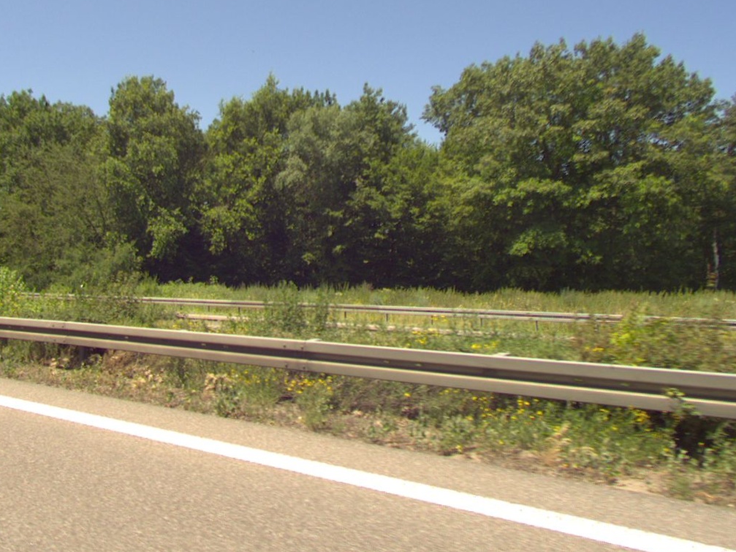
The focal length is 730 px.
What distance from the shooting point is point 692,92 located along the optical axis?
53820 mm

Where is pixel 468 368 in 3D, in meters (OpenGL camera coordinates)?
(0.81, -0.75, -6.43)

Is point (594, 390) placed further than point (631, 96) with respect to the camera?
No

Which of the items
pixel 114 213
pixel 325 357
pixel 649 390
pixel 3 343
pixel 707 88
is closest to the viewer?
pixel 649 390

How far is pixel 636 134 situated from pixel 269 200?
25.6 meters

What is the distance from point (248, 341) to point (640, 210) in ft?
174

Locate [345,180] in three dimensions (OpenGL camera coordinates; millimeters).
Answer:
(-1890, 7150, -57171)

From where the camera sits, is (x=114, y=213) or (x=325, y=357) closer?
(x=325, y=357)

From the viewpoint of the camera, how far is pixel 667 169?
178ft

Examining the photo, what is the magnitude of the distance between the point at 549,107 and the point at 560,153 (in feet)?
10.7

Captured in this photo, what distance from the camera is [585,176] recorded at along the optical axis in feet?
178

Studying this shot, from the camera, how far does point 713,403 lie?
554 centimetres

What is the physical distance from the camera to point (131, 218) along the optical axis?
165 ft

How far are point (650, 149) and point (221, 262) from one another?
30168mm

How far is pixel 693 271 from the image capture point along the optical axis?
60.5m

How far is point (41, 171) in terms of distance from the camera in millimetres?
52737

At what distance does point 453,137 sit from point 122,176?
25.8 metres

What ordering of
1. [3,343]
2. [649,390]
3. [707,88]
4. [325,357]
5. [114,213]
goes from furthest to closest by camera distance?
1. [707,88]
2. [114,213]
3. [3,343]
4. [325,357]
5. [649,390]

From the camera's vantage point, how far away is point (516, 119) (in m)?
51.6

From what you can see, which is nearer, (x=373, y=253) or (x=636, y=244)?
(x=636, y=244)

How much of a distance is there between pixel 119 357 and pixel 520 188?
42390 mm

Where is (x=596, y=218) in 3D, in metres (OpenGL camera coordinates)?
(15.10, 3.79, -53.44)

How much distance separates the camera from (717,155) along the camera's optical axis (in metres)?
52.5
